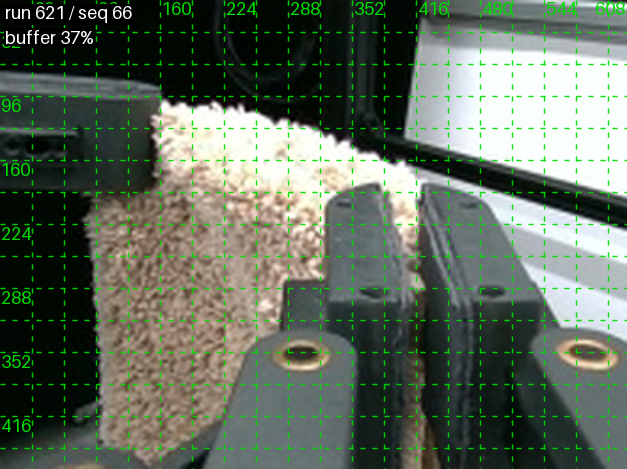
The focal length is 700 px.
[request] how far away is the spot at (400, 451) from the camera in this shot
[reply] About 8 centimeters
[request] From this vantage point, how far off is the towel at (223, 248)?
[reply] About 16 centimeters
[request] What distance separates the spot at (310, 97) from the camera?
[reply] About 145 centimeters
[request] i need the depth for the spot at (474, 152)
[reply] About 151 centimeters
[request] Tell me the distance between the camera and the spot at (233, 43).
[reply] About 136 centimeters
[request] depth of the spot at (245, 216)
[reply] About 15 centimeters
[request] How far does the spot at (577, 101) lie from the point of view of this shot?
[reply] About 130 centimeters
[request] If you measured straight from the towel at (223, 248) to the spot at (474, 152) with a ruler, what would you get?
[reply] About 141 centimeters
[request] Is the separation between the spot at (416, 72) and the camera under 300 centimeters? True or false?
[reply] True
